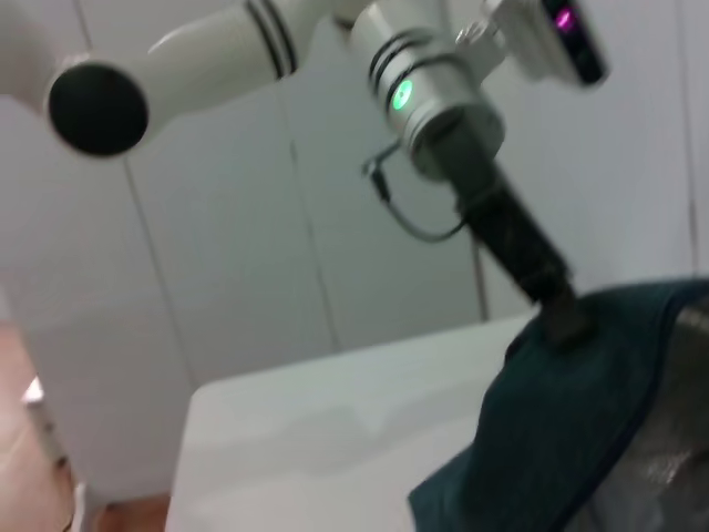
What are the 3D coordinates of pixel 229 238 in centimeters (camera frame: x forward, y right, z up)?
(150.6, -29.7, 6.9)

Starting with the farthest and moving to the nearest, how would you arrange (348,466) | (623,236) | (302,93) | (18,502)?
(18,502) → (302,93) → (623,236) → (348,466)

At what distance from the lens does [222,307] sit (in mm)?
1574

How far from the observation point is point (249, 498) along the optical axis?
0.62 m

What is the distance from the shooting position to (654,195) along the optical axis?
784mm

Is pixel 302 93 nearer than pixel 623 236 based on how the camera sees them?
No

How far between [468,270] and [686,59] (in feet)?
2.92

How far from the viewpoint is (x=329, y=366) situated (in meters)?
0.85

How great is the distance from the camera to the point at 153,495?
5.878ft

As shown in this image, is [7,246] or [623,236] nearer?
[623,236]

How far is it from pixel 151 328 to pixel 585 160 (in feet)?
3.57

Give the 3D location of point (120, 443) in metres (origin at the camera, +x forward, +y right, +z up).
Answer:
(1.726, -0.617, -0.445)

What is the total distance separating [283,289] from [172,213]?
0.30 m

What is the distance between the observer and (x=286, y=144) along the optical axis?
1416 mm

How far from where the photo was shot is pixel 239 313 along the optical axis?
158.1 cm

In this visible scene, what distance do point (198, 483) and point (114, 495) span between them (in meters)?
1.30

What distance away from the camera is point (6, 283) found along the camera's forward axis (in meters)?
1.53

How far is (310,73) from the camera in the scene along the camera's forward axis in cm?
135.3

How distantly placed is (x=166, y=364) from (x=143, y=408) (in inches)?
5.79

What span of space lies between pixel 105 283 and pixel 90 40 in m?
0.53

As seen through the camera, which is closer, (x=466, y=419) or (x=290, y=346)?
(x=466, y=419)

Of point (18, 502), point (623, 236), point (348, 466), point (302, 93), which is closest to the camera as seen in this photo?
point (348, 466)

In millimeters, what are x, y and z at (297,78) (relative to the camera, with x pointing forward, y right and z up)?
(1365, -131, 388)
